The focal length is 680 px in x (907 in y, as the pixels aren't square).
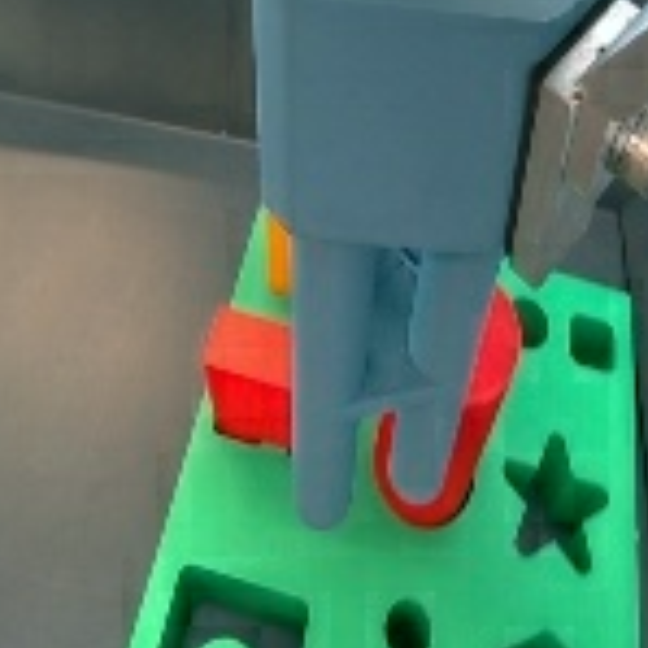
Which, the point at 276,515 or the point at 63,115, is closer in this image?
the point at 276,515

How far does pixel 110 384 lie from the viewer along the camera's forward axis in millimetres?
421

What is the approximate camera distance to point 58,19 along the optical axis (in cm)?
47.1

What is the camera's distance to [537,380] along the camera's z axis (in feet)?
1.224

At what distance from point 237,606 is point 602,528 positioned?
18.7 cm

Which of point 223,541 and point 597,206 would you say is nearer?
point 223,541

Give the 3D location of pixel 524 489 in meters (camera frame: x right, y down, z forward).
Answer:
(0.110, 0.068, 0.372)

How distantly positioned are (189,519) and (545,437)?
7.31 inches

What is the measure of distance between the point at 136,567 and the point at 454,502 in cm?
17.3

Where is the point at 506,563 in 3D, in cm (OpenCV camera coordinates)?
(9.0, 8.8, 33.4)

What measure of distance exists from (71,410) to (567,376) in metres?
0.286

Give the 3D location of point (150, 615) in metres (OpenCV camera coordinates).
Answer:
(-0.077, 0.097, 0.321)

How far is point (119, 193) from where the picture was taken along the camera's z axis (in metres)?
0.477

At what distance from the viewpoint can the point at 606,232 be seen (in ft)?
1.575

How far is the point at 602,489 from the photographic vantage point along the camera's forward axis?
0.351 metres

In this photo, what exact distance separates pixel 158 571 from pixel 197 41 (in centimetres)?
26.8

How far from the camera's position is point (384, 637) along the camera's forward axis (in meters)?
0.320

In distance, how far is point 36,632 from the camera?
36.6 centimetres

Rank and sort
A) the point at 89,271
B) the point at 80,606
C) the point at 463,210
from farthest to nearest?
the point at 89,271, the point at 80,606, the point at 463,210

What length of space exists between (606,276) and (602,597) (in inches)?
7.71

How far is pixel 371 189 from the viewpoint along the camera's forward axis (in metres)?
0.130

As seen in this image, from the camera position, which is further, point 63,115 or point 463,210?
point 63,115

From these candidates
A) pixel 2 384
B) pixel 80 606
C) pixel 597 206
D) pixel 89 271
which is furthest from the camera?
pixel 597 206
